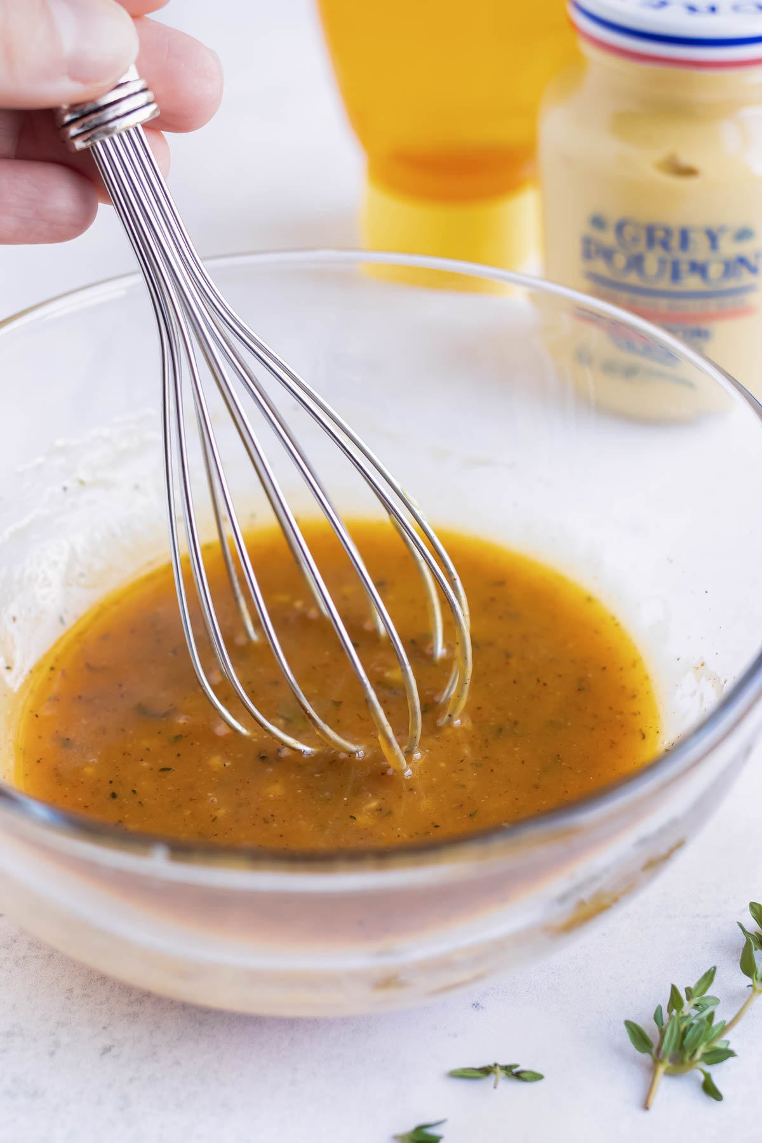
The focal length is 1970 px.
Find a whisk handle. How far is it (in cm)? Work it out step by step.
Pixel: (108, 112)
Endpoints: (62, 135), (152, 91)
Apparent size = sqrt((152 - 62)^2 + (135 - 91)^2) = 100 px
Actual size: about 1.6 cm
Depth = focal length * actual size / apparent size = 1970 * 1.6 / 100 = 31.5 cm
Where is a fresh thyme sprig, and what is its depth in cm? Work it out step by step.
Pixel: (497, 1074)
Endpoints: (448, 1072), (543, 1076)
Apparent size = sqrt((543 - 448)^2 + (1076 - 1072)^2) = 95 px
Actual size: about 1.5 cm
Depth = focal length * actual size / apparent size = 1970 * 1.5 / 95 = 31.1 cm
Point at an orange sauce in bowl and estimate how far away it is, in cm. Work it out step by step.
Pixel: (331, 800)
Endpoints: (21, 727), (651, 686)
Apparent size = sqrt((651 - 21)^2 + (727 - 686)^2) = 631 px
Actual size: about 12.0 cm
Depth = focal length * actual size / apparent size = 1970 * 12.0 / 631 = 37.5 cm
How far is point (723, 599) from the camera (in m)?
0.381
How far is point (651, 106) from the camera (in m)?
0.427
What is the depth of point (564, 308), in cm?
41.9
